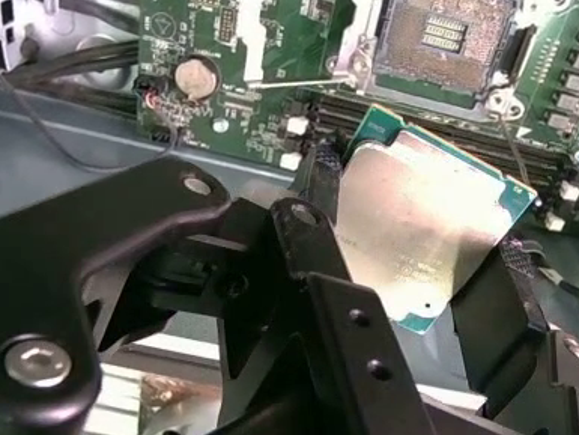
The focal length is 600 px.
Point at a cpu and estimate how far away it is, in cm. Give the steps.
Pixel: (423, 237)
Endpoints: (340, 184), (478, 264)
Apparent span = √((478 - 340)² + (264 - 184)²) = 160 px
Physical span ≈ 4.1 cm
Depth = focal length × physical span / apparent span = 600 × 4.1 / 160 = 15.4 cm
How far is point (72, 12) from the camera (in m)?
0.300
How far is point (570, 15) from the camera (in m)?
0.277
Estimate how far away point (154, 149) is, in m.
0.314
